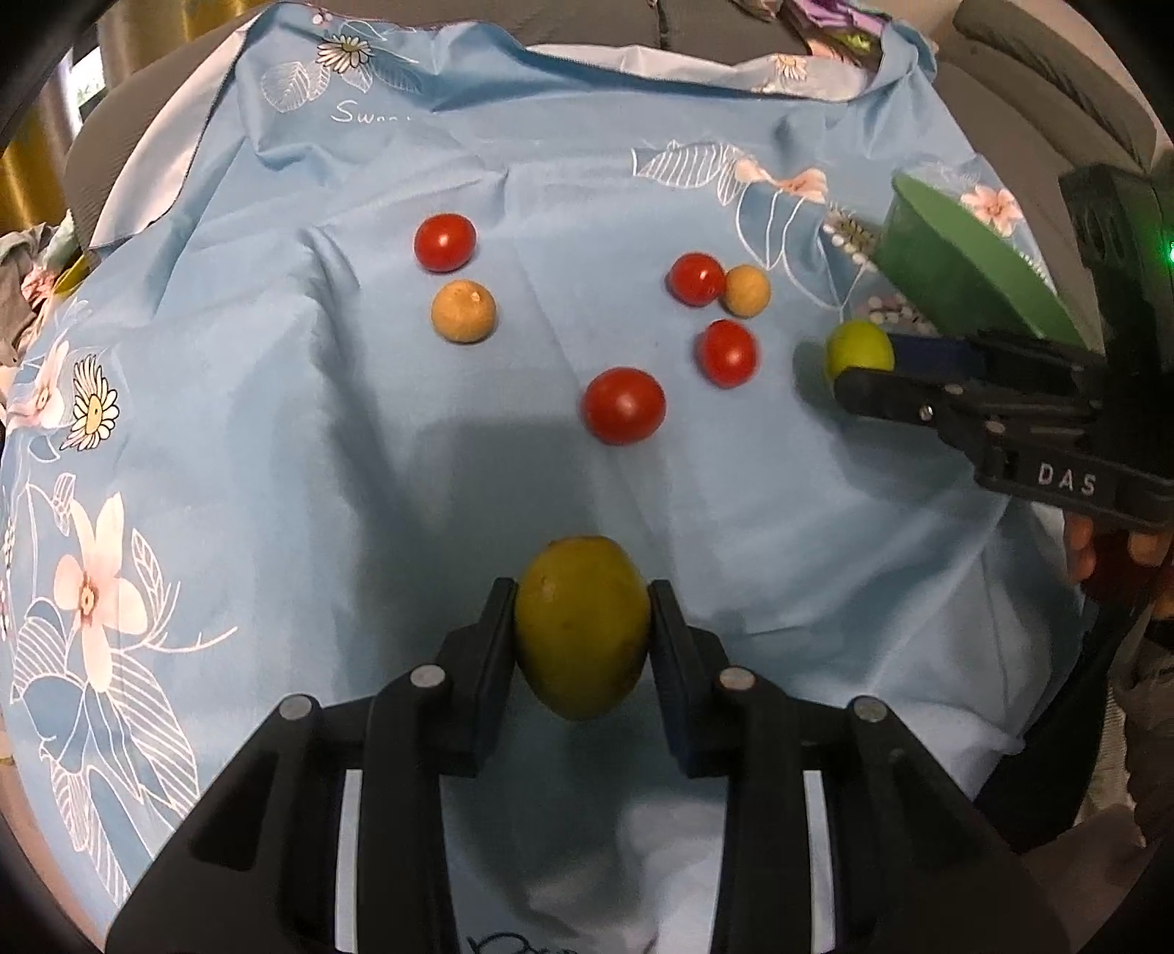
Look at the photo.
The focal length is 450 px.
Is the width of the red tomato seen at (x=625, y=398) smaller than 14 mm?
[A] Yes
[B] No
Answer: [B]
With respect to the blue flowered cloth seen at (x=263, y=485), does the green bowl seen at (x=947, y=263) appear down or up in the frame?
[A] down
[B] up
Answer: [B]
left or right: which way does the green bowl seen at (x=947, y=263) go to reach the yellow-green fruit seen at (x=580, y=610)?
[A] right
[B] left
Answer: [B]
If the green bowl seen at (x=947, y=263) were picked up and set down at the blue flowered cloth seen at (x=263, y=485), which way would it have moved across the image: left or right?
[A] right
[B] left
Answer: [B]
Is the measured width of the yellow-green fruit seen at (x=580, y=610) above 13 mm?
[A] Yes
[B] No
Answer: [A]
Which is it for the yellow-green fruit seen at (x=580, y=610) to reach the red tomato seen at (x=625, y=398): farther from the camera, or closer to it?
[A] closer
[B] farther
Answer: [B]
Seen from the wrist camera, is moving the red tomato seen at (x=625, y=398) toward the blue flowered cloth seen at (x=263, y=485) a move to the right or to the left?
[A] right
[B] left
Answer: [B]
